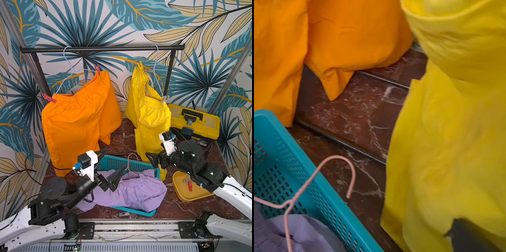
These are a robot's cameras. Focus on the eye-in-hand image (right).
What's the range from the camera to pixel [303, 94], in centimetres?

I'd say 51.5 centimetres.

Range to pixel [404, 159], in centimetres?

I'd estimate 37.9 centimetres.

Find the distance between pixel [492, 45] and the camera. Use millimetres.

Maybe 119 millimetres.

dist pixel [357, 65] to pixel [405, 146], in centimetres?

The distance is about 21.9 centimetres.

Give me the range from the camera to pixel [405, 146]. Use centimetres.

The camera is 38.2 centimetres from pixel [405, 146].

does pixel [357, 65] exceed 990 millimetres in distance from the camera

No.

